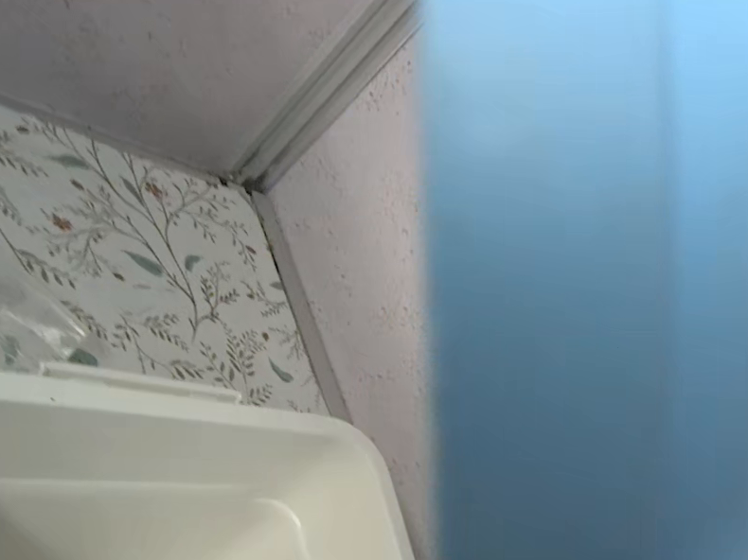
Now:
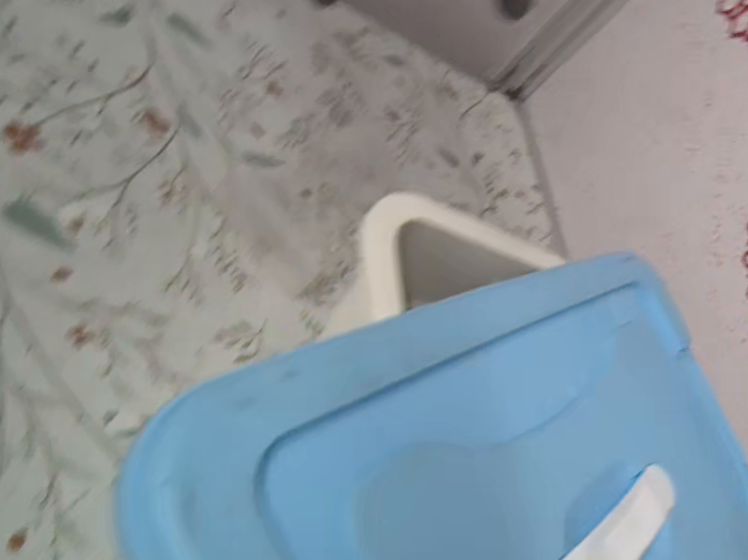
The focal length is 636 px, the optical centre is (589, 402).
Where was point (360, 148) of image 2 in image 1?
[5, 268]
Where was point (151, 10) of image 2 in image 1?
out of view
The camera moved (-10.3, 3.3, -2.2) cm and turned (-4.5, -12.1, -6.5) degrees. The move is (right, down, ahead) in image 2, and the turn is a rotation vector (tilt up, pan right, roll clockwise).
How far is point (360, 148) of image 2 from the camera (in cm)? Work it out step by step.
In image 1: (5, 268)
Lens distortion: small, but non-square pixels can throw off triangulation
Depth by eye ≈ 53.3 cm
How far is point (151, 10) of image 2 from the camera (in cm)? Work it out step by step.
In image 1: out of view, so can't triangulate
Depth by eye ≈ 43.0 cm
